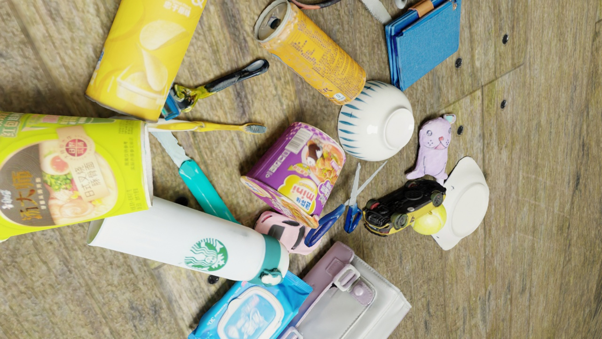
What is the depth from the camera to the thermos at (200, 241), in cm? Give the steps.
Opposite edges: (93, 222), (288, 269)
Real size parallel to the image plane ~ 22.6 cm
Size in pixels = sqrt((288 - 93)**2 + (269 - 222)**2) = 201 px
Focal length ~ 430 px
Distance = focal length * real size / size in pixels = 430 * 22.6 / 201 = 48.3 cm
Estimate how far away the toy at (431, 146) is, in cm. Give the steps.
Opposite edges: (445, 118), (436, 180)
Real size parallel to the image plane ~ 10.4 cm
Size in pixels = sqrt((445 - 436)**2 + (180 - 118)**2) = 63 px
Distance = focal length * real size / size in pixels = 430 * 10.4 / 63 = 71.0 cm
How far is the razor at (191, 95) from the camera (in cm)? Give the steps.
Opposite edges: (162, 110), (269, 63)
Real size parallel to the image plane ~ 13.0 cm
Size in pixels = sqrt((269 - 162)**2 + (110 - 63)**2) = 117 px
Distance = focal length * real size / size in pixels = 430 * 13.0 / 117 = 47.8 cm
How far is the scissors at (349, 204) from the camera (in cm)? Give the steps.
Opposite edges: (387, 160), (305, 244)
Real size parallel to the image plane ~ 16.7 cm
Size in pixels = sqrt((387 - 305)**2 + (244 - 160)**2) = 117 px
Distance = focal length * real size / size in pixels = 430 * 16.7 / 117 = 61.4 cm
